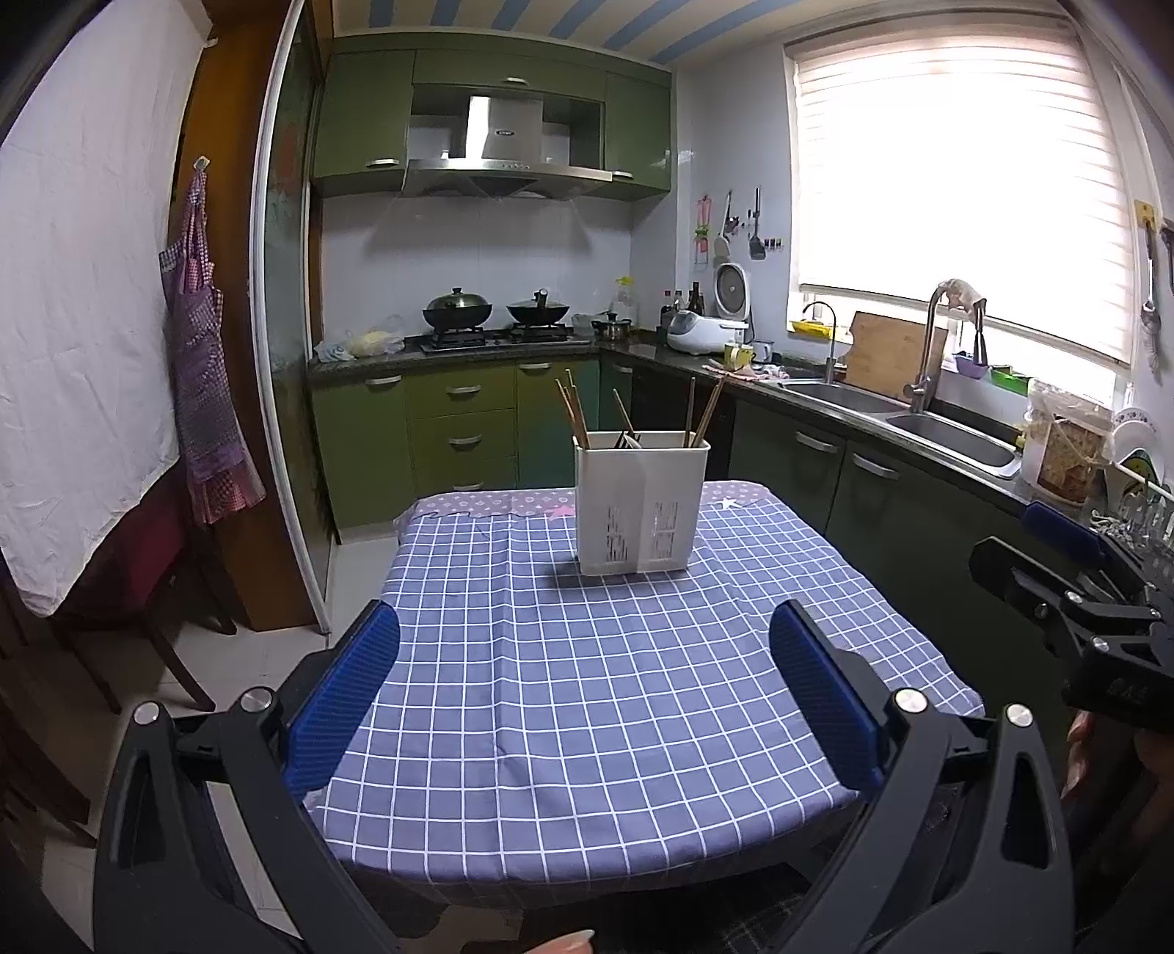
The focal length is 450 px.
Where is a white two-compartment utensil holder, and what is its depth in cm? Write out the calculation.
Position in the image: (637, 501)
Endpoints: (642, 432), (643, 572)
Apparent span = sqrt((643 - 642)^2 + (572 - 432)^2) = 140 px
Actual span ≈ 16.4 cm
Depth = focal length * actual span / apparent span = 450 * 16.4 / 140 = 52.7 cm
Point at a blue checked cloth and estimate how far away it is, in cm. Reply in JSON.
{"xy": [564, 737], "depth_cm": 31.4}
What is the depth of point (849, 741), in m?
0.064
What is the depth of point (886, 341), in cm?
123.3
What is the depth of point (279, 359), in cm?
117.1
